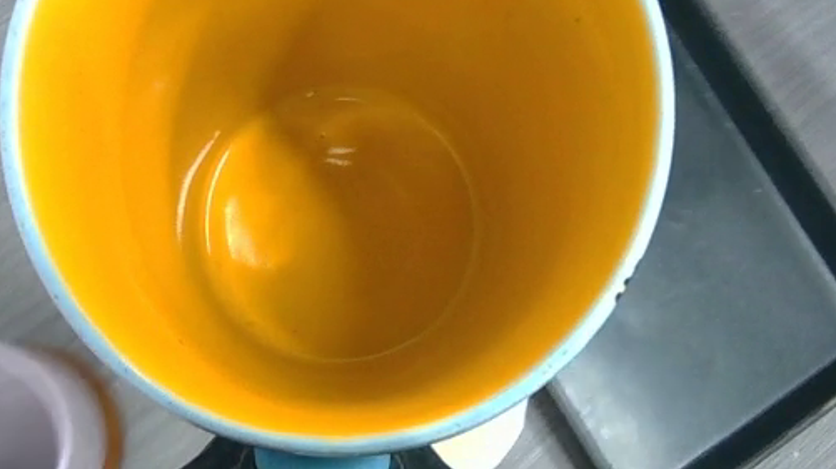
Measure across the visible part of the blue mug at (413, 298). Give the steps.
Actual size ≈ 6.4 cm
Edge pixels: (55, 298), (614, 298)
Size in pixels = 614 - 55 = 559 px
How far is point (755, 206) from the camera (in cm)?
48.4
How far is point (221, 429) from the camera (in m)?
0.08
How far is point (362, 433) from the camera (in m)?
0.08
